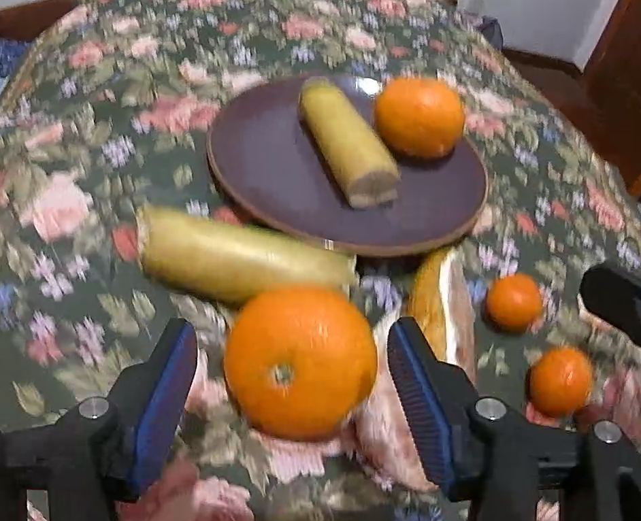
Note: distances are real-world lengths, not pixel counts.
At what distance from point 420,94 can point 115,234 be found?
214 mm

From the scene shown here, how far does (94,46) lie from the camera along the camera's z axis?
1.240 ft

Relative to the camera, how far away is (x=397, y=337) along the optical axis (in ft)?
0.368

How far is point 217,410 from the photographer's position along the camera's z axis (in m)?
0.172

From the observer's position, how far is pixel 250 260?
0.192 m

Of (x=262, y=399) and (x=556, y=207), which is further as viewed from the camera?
(x=556, y=207)

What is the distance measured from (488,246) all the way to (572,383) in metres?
0.110

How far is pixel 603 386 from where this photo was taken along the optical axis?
21.0 cm

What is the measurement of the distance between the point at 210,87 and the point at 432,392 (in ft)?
1.046

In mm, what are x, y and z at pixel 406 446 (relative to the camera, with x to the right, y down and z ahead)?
(36, 78, 159)

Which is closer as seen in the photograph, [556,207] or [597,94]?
[556,207]

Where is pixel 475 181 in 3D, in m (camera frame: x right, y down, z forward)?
(0.109, -0.053, 0.275)

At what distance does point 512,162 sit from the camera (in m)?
0.321

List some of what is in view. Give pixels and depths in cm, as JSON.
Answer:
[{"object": "purple plate", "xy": [266, 163], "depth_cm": 26.4}, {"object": "large orange", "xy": [300, 370], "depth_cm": 14.9}]

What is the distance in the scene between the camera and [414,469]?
0.518 feet

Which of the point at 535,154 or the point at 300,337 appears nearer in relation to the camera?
the point at 300,337

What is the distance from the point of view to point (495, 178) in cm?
29.8

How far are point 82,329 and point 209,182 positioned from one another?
0.391 feet
